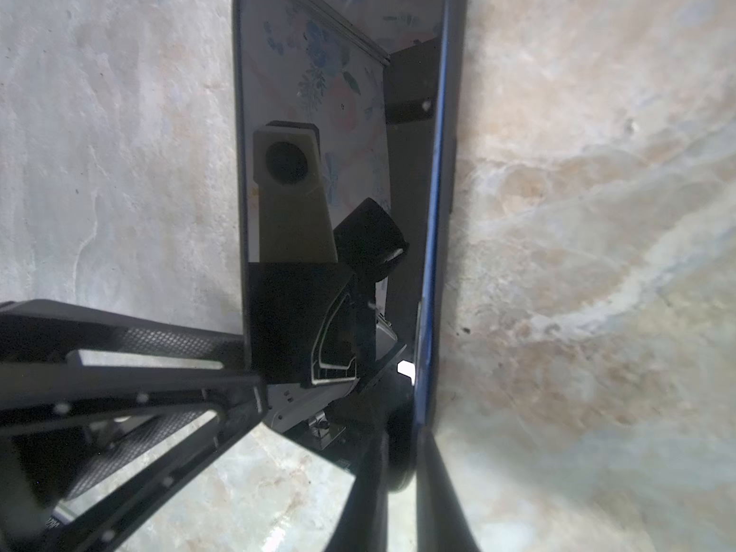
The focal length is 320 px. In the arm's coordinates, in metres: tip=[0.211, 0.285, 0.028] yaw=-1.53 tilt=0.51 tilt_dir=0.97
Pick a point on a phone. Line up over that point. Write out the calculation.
Phone: at (347, 53)
Where the gripper would land: (406, 436)
Gap right in the image ≈ -0.023 m
Gap up in the image ≈ 0.109 m
Image right, in the arm's axes = (cos(yaw), sin(yaw)) = (cos(-1.53), sin(-1.53)) = (0.041, -0.999)
Image up, in the arm's axes = (-sin(yaw), cos(yaw)) = (0.999, 0.041)
Move = gap right × image right + gap up × image up = -0.023 × (0.041, -0.999) + 0.109 × (0.999, 0.041) = (0.108, 0.027) m
Goal = tip + move = (0.211, 0.285) + (0.108, 0.027) = (0.319, 0.312) m
Length of the move = √(0.108² + 0.027²) = 0.111 m
Lined up before the move (within 0.02 m)? 0.111 ≥ 0.02, so no
